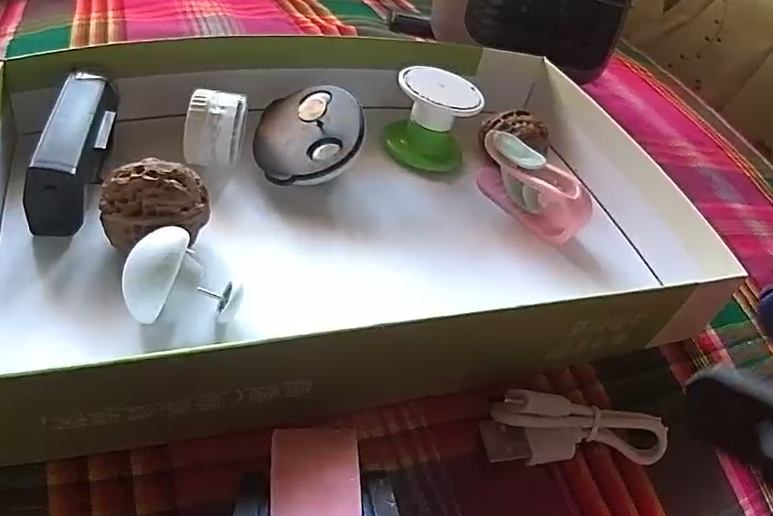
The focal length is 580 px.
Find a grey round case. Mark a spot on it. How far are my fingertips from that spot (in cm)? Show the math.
Where the fingertips would meet: pixel (307, 492), depth: about 13.1 cm
Grey round case: pixel (310, 135), depth: about 19.0 cm
Forward = object depth - fingertip depth = 19.0 - 13.1 = 5.9 cm
Right of the fingertips: about 0.1 cm
Down from the fingertips: about -10.5 cm
Distance = sqrt(forward^2 + right^2 + down^2) = sqrt(5.9^2 + 0.1^2 + (-10.5)^2) = 12.0 cm
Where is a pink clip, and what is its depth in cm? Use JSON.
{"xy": [533, 186], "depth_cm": 19.5}
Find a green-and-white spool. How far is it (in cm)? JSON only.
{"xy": [430, 116], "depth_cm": 20.2}
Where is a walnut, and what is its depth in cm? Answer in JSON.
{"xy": [154, 200], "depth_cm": 15.0}
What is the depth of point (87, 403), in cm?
11.0
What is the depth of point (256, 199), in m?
0.19
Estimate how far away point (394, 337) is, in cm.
12.1
